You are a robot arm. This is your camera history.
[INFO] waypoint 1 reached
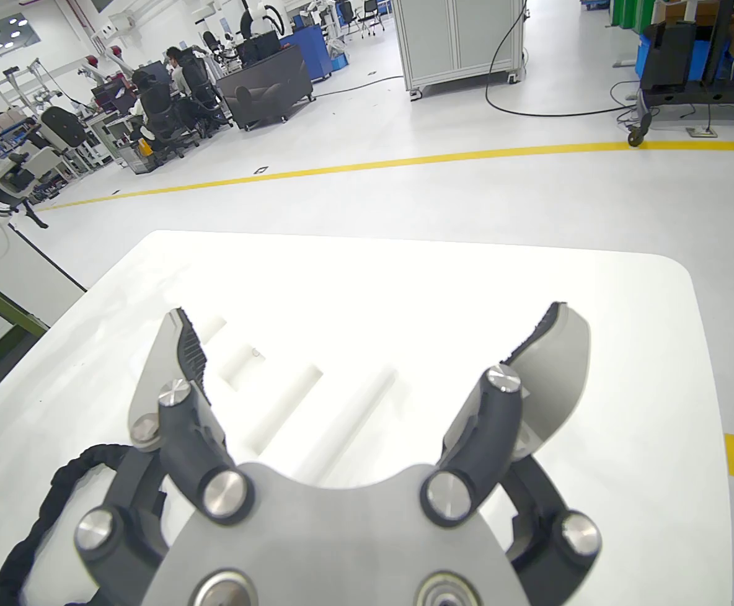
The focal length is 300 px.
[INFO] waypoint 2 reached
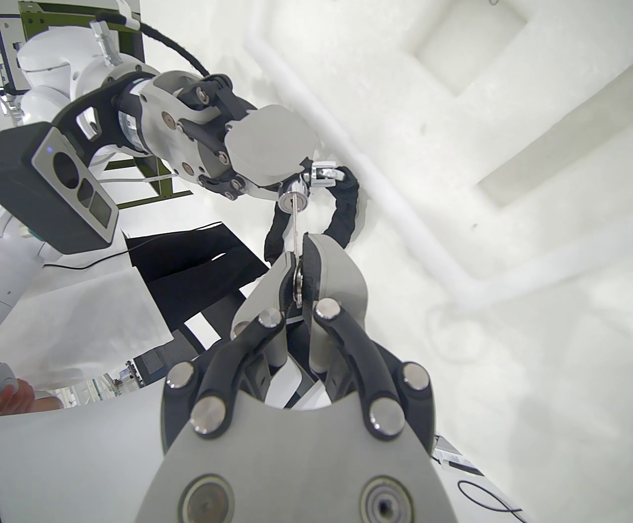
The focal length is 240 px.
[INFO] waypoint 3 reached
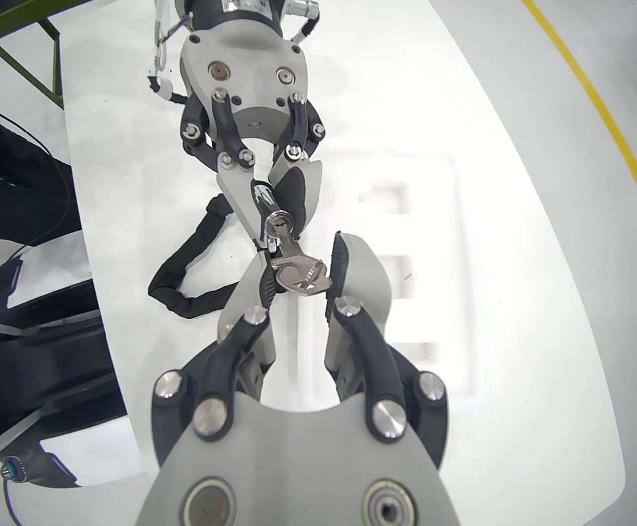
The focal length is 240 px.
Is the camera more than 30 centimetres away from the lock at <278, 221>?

No

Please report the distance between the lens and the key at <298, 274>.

About 11 centimetres

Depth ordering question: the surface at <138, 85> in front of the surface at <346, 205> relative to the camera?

No

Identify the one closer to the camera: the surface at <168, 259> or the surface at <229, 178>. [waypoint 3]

The surface at <229, 178>

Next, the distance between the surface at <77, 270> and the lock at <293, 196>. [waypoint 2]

About 64 centimetres

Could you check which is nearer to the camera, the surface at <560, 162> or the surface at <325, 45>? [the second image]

The surface at <560, 162>

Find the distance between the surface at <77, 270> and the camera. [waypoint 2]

About 52 centimetres

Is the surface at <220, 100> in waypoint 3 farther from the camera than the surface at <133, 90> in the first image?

No

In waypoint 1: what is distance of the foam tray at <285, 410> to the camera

About 29 centimetres

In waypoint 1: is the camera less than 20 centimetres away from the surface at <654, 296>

No

